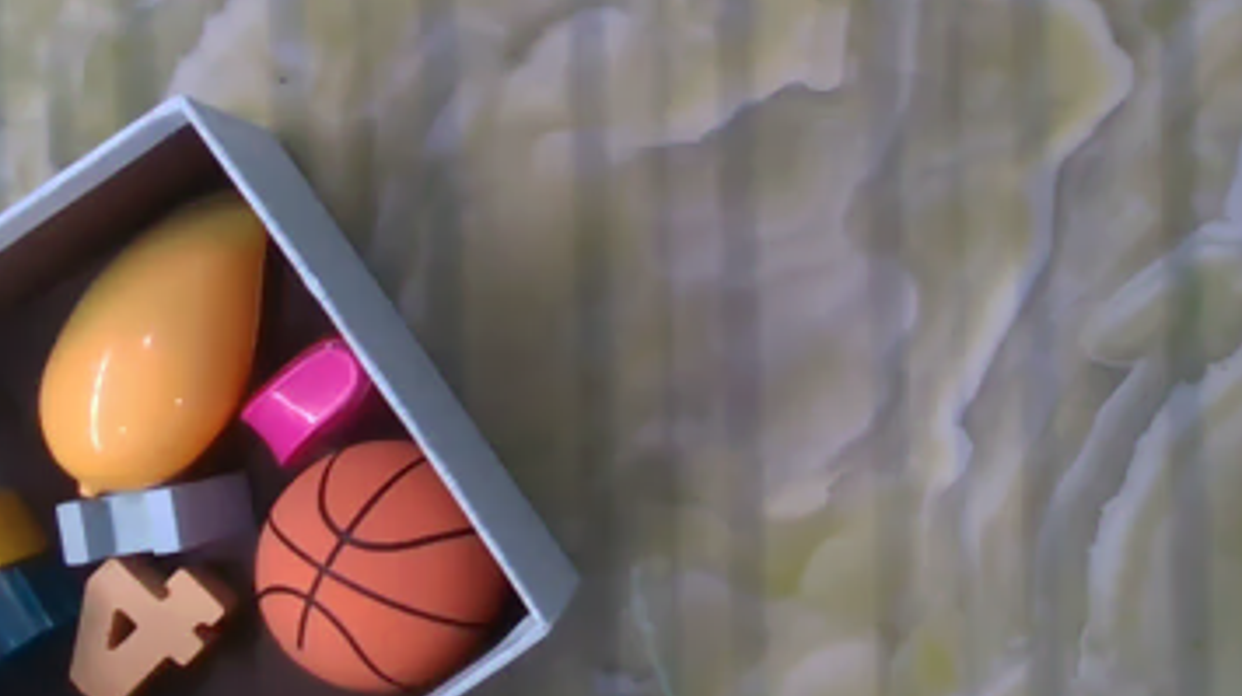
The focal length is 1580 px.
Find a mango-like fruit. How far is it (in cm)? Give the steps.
Pixel: (148, 375)
Edges: (94, 279), (232, 418)
Size in pixels = sqrt((232 - 94)**2 + (418 - 279)**2) = 196 px
Actual size ~ 4.7 cm
Depth = focal length * actual size / size in pixels = 1580 * 4.7 / 196 = 37.9 cm
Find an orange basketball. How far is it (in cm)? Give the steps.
Pixel: (379, 575)
Edges: (274, 638), (462, 516)
Size in pixels = sqrt((462 - 274)**2 + (638 - 516)**2) = 224 px
Actual size ~ 5.1 cm
Depth = focal length * actual size / size in pixels = 1580 * 5.1 / 224 = 36.0 cm
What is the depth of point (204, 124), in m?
0.356
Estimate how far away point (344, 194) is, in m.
0.422
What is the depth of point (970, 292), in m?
0.425
